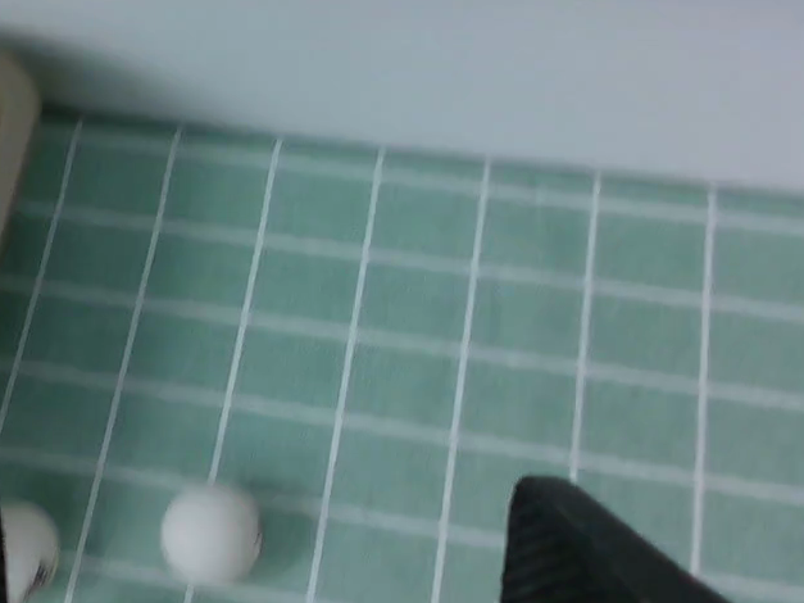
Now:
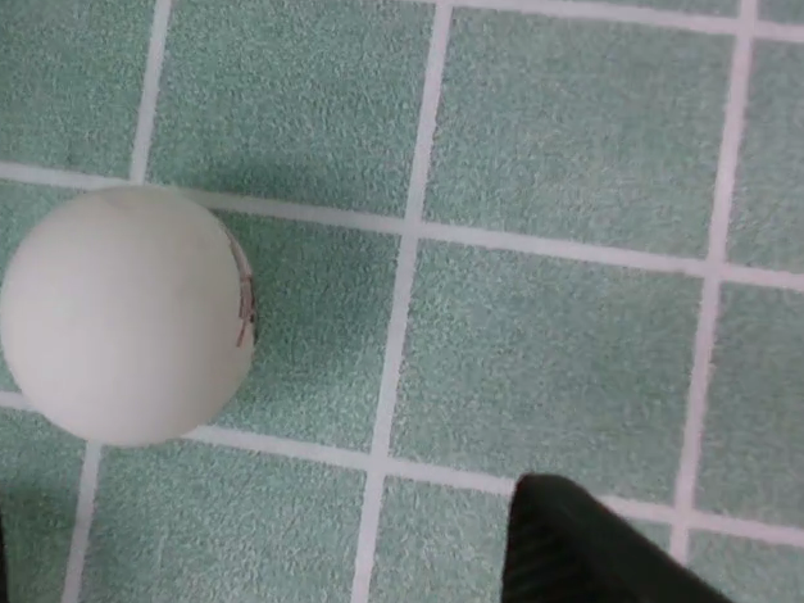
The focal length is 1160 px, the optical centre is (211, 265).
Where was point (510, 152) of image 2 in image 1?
[366, 475]
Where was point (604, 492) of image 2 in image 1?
out of view
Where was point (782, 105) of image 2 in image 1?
[471, 463]
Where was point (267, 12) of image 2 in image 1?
[270, 413]
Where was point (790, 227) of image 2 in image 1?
[474, 511]
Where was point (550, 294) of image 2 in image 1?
[381, 534]
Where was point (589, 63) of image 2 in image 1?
[397, 441]
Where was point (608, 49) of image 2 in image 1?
[405, 436]
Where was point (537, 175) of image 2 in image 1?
[377, 485]
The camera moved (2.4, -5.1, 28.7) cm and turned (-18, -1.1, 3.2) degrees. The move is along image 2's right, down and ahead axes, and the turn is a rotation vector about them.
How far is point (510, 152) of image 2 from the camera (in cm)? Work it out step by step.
Same point in image 1: (366, 475)
Lens distortion: small
With the camera's turn undone = (366, 475) rotated by (18, 1.1, -3.2) degrees = (389, 98)
Shift in x = 389 - 510 = -121 px
Pixels from centre = 389 - 211 = 178 px
Depth = (focal length * move right - pixels from centre * move ahead) / shift = (1160 * 2.4 - 178 * 28.7) / (-121) = (2784 - 5108.6) / (-121) = -2324.6 / (-121) = 19.2 cm
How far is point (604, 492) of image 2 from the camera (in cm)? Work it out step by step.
Same point in image 1: out of view, so can't triangulate
Depth by eye: about 18.7 cm
